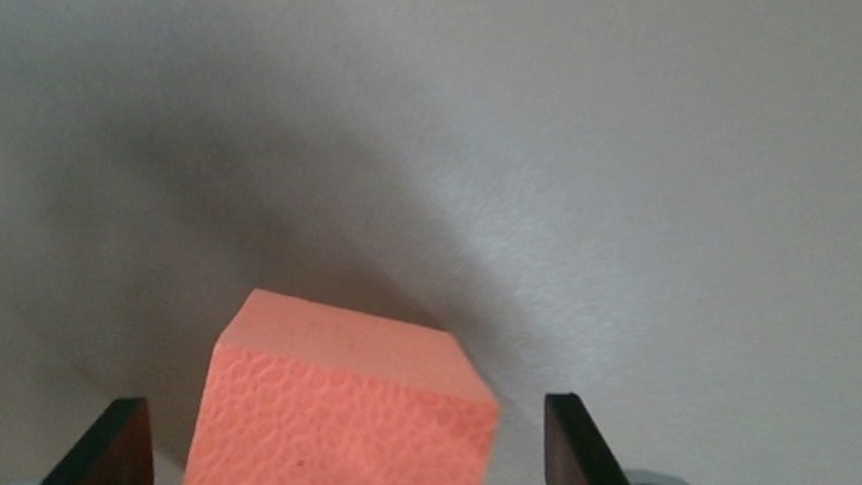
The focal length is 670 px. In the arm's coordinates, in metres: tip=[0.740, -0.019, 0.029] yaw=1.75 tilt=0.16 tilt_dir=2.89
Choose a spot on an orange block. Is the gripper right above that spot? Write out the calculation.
Orange block: pixel (348, 425)
Going straight down, the gripper lands at: (349, 404)
Gap right in the picture ≈ 0.000 m
Gap up in the picture ≈ 0.005 m (measured in the arm's xy plane; from this camera angle, the point appears below the landing spot)
Picture right, in the arm's axes = (cos(yaw), sin(yaw)) = (cos(1.75), sin(1.75)) = (-0.178, 0.984)
Picture up, in the arm's axes = (-sin(yaw), cos(yaw)) = (-0.984, -0.178)
Move = gap right × picture right + gap up × picture up = 0.000 × (-0.178, 0.984) + 0.005 × (-0.984, -0.178) = (-0.005, -0.001) m
Goal = tip + move = (0.740, -0.019) + (-0.005, -0.001) = (0.735, -0.020) m
Length of the move = √((-0.005)² + (-0.001)²) = 0.005 m
Lined up (within 0.02 m)? 0.005 < 0.02, so yes
